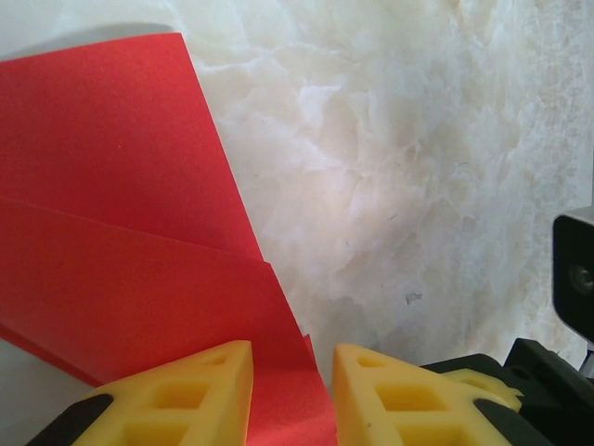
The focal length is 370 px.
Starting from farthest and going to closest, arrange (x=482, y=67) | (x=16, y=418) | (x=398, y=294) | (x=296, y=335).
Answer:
(x=482, y=67) → (x=398, y=294) → (x=296, y=335) → (x=16, y=418)

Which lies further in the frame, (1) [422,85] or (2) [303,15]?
(1) [422,85]

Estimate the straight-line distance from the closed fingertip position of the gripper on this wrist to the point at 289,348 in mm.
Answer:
8

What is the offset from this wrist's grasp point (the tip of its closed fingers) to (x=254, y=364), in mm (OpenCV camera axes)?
(-11, 3, 4)

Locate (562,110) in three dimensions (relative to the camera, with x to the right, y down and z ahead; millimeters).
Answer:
(258, -110, 342)

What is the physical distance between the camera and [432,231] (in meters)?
0.185

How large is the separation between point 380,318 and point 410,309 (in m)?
0.025

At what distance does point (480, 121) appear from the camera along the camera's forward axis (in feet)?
0.713

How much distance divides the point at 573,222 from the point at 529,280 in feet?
0.783

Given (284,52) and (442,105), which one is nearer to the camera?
(284,52)

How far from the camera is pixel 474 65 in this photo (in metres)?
0.208

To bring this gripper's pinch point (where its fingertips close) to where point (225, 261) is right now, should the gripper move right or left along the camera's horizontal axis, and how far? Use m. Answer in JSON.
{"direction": "left", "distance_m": 0.017}

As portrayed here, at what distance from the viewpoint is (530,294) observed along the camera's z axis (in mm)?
304

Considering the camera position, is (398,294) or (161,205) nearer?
(161,205)

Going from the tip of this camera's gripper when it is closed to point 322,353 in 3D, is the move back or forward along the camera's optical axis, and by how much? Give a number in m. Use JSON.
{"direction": "forward", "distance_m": 0.041}

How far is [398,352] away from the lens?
170 millimetres

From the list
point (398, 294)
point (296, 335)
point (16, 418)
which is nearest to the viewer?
point (16, 418)

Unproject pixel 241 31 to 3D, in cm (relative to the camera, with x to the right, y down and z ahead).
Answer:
(-1.4, -5.6, 10.4)

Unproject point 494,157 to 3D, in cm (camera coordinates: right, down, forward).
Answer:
(13.2, -4.4, 23.5)

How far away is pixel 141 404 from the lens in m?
0.062

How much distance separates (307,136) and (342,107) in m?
0.022

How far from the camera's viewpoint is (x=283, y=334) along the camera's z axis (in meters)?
0.099

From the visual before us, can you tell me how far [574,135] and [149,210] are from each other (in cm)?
44.6

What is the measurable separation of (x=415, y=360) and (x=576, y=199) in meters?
0.350

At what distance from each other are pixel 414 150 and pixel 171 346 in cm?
13.7

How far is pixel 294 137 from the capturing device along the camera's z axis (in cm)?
12.0

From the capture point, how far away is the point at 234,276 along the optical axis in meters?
0.090
